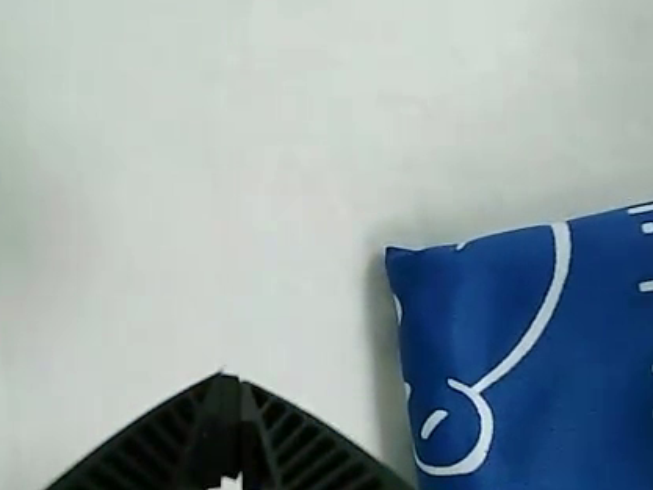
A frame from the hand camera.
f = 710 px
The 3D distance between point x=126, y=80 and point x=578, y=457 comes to 156 millimeters.
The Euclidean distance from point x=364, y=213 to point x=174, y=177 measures 51 millimeters.
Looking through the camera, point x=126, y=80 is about 183 millimeters away.
